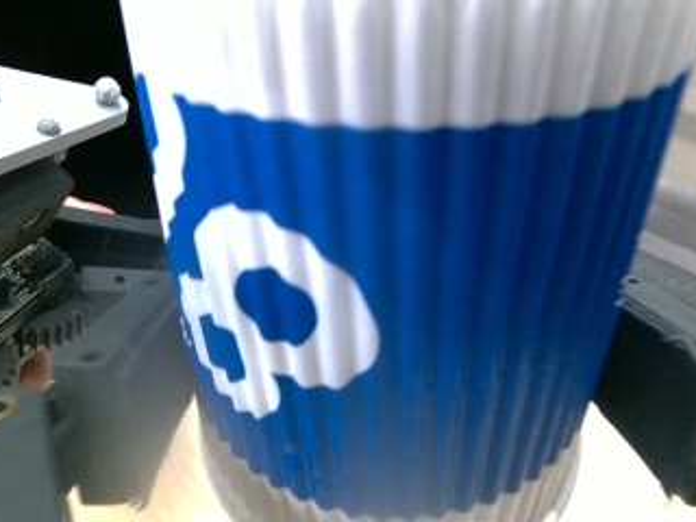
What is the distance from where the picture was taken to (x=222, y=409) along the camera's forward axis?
70 mm

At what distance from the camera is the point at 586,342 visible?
65 millimetres

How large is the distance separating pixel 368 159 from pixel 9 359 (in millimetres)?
133

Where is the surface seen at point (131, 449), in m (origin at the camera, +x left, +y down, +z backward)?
(0.030, 0.026, -0.064)

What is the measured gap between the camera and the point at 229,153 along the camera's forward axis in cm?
4.9

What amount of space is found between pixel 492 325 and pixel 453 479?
25mm

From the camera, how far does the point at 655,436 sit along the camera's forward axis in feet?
0.24

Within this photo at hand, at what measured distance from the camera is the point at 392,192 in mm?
47

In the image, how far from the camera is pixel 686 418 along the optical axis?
0.07 metres

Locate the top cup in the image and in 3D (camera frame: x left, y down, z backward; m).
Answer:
(414,270), at (-0.007, 0.001, -0.050)

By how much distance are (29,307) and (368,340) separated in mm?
118

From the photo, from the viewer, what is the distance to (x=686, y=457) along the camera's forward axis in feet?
0.23

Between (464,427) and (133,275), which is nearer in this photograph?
(464,427)

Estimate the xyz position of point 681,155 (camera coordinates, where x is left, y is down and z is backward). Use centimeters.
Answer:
(-97.3, -30.8, -138.3)

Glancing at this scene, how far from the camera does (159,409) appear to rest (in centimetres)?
7.1

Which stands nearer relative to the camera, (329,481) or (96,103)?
(329,481)

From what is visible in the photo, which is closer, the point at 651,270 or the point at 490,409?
the point at 490,409

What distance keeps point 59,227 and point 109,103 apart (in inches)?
2.24
